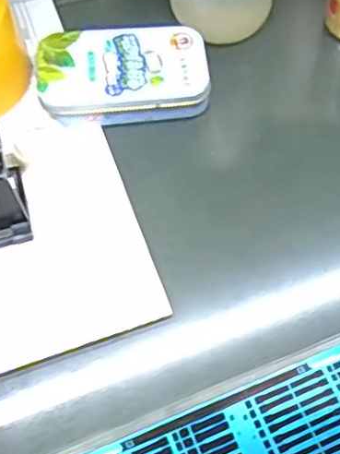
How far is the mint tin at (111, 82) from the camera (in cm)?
38.8
